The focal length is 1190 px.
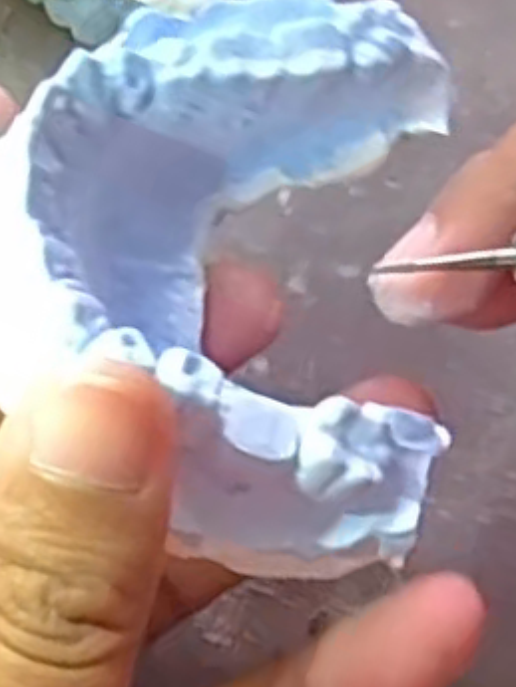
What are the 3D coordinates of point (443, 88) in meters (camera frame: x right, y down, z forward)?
(0.026, -0.037, 0.172)

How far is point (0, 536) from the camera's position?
122mm

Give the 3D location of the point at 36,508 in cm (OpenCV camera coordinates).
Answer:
(-2.3, 1.7, 12.2)

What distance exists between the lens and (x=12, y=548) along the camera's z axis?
0.12 m

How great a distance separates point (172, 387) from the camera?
13.0 cm

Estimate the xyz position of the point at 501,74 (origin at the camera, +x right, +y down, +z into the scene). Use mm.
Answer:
(47, -53, 236)

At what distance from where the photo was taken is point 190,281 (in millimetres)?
159

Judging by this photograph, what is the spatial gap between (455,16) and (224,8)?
0.09 m

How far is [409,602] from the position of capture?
0.477ft

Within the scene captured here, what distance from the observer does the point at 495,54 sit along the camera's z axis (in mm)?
238

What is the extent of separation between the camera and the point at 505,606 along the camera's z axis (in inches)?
7.58

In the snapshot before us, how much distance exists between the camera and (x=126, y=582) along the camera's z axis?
12.3 centimetres

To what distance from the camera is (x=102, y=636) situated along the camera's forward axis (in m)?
0.12
